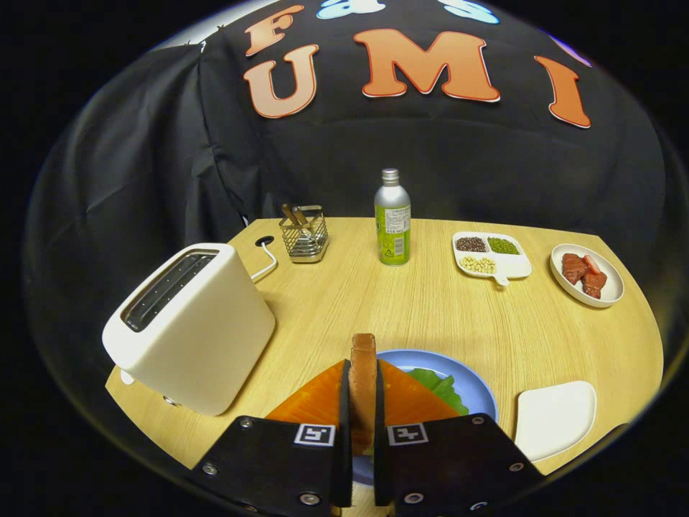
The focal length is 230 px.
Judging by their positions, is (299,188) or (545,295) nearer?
(545,295)

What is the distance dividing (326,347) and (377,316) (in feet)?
0.312

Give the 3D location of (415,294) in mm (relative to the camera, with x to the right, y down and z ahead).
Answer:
(118, 69, 374)

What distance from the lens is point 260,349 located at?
0.288m

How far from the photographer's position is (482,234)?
1.563 ft

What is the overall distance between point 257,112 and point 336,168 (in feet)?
1.381

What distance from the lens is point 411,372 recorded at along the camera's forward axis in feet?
0.777

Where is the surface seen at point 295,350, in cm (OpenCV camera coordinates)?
(-7.2, 14.8, 30.7)

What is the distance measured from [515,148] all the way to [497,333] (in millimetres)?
543

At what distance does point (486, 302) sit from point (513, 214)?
0.418 m

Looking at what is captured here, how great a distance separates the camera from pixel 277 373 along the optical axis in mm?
274

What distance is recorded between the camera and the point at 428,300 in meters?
0.358

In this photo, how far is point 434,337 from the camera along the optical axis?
29.4 cm

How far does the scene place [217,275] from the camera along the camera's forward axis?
222 mm

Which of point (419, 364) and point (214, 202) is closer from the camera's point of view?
point (419, 364)

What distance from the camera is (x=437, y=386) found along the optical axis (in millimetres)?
209

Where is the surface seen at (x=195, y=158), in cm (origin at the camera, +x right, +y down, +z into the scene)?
(-60.0, -46.0, 71.4)

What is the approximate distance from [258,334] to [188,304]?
127 mm

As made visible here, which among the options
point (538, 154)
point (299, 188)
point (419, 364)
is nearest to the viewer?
point (419, 364)

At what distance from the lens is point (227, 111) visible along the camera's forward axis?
678 mm

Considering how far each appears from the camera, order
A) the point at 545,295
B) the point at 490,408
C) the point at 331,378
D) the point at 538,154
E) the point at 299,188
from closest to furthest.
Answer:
the point at 331,378 < the point at 490,408 < the point at 545,295 < the point at 538,154 < the point at 299,188

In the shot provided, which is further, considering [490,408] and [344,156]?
[344,156]

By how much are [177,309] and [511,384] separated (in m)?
0.386
